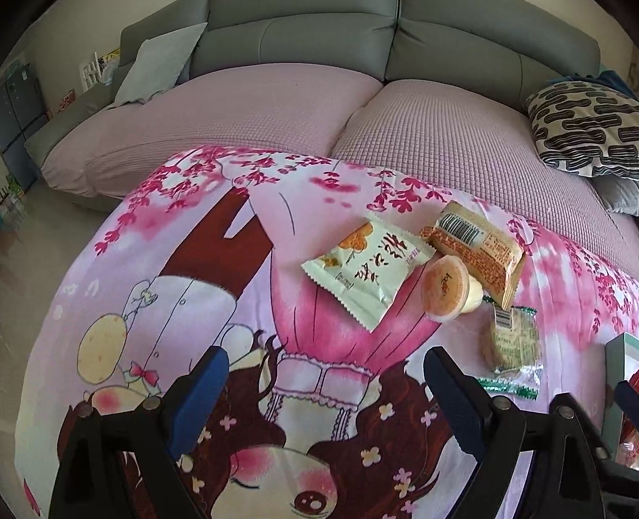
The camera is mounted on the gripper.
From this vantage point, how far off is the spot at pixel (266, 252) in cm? Approximately 20.1 centimetres
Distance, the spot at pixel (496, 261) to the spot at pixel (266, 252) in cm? Approximately 17.7 centimetres
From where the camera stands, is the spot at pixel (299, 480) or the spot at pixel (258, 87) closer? The spot at pixel (299, 480)
